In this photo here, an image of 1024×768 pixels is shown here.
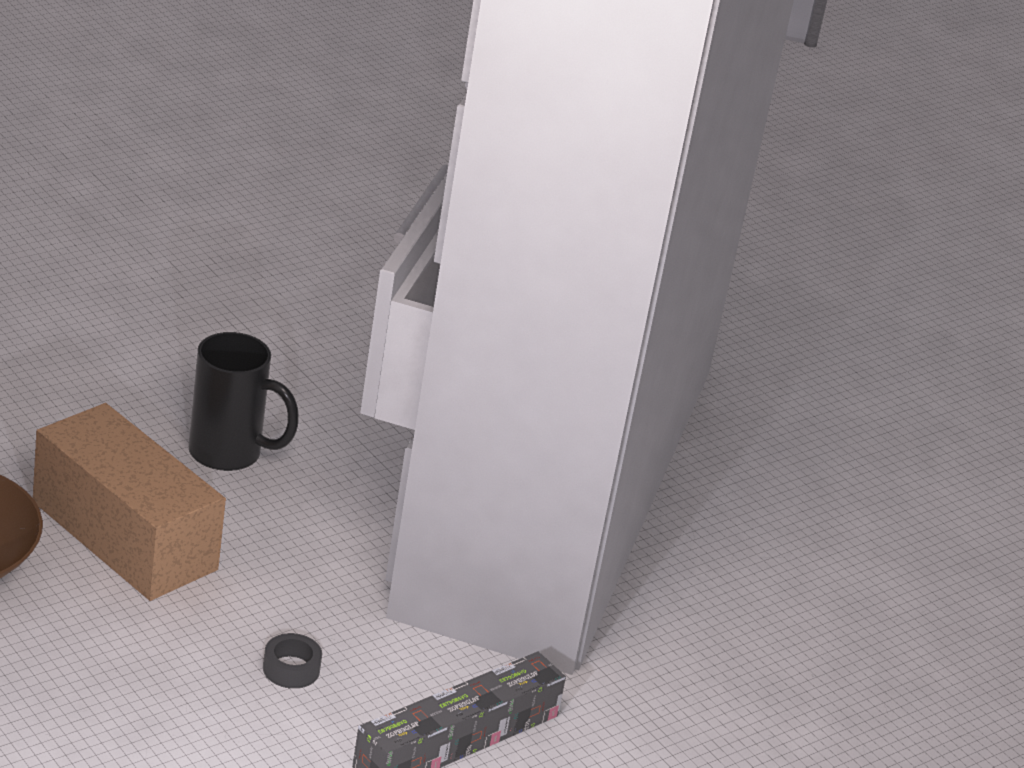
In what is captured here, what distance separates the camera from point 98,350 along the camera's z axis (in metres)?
2.494

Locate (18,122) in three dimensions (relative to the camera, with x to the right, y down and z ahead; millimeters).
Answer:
(-529, -280, 2823)

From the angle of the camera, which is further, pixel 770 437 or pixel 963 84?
pixel 963 84

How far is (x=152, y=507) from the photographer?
7.154 ft

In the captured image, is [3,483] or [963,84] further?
[963,84]

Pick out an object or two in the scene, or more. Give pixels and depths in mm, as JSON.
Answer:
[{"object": "mug", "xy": [234, 402], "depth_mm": 2326}, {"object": "box", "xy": [463, 717], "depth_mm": 2074}]

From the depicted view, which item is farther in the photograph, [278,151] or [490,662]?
[278,151]

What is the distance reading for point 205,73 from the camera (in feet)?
9.754

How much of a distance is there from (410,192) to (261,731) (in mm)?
878

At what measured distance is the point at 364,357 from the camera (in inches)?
100.38

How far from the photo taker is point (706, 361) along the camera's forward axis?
8.376 ft

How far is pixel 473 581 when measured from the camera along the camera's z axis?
2184 millimetres

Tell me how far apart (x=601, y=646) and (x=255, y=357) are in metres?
0.413

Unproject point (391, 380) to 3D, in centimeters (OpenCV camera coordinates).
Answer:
(-9.8, -0.3, 213.6)

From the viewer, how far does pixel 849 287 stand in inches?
109.92

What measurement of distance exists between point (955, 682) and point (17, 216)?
105.8cm

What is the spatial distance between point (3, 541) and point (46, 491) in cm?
6.4

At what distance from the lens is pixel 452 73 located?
3.060 meters
